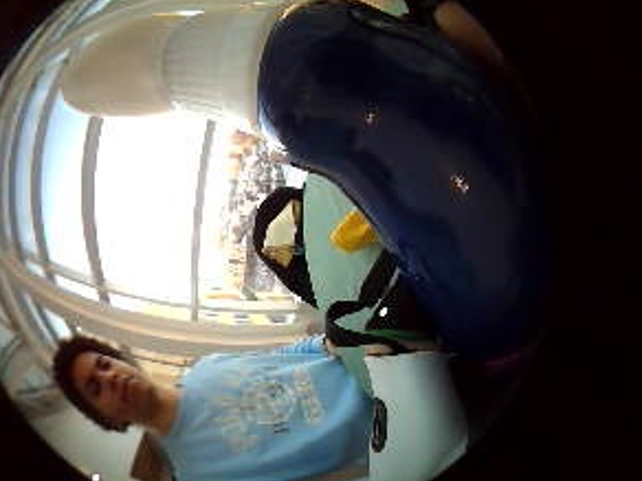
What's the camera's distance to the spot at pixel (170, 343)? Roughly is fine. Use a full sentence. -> In this image, the depth of the spot at pixel (170, 343) is roughly 896mm.
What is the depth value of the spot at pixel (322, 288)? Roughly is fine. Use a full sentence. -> The depth of the spot at pixel (322, 288) is 470mm.
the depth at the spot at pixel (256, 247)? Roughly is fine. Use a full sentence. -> The spot at pixel (256, 247) has a depth from the camera of 870mm.
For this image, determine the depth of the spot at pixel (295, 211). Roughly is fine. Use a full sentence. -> The spot at pixel (295, 211) sits 788mm from the camera.
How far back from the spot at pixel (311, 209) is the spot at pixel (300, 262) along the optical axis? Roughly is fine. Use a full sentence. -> Relative to the spot at pixel (311, 209), the spot at pixel (300, 262) is further back by 285mm.
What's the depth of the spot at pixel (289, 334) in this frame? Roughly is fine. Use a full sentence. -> The estimated depth of the spot at pixel (289, 334) from the camera is 1582mm.
